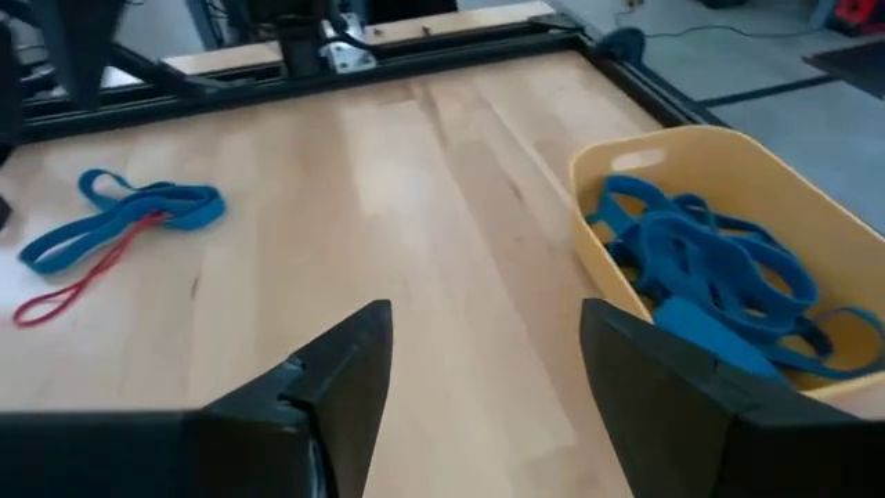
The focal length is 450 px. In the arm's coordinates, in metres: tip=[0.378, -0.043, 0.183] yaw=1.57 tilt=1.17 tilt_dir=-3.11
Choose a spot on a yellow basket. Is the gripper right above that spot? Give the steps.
Yellow basket: at (719, 263)
Going straight down, the gripper lands: below the picture
Offset right in the picture ≈ 0.161 m
Offset up in the picture ≈ 0.135 m
Picture right, in the arm's axes = (cos(yaw), sin(yaw)) = (cos(1.57), sin(1.57)) = (0.001, 1.000)
Picture up, in the arm's axes = (-sin(yaw), cos(yaw)) = (-1.000, 0.001)
Move = offset right × picture right + offset up × picture up = 0.161 × (0.001, 1.000) + 0.135 × (-1.000, 0.001) = (-0.135, 0.161) m
New position = tip + move = (0.378, -0.043) + (-0.135, 0.161) = (0.243, 0.118) m
Distance to move = √((-0.135)² + 0.161²) = 0.210 m
Lined up (within 0.02 m)? 0.210 ≥ 0.02, so no
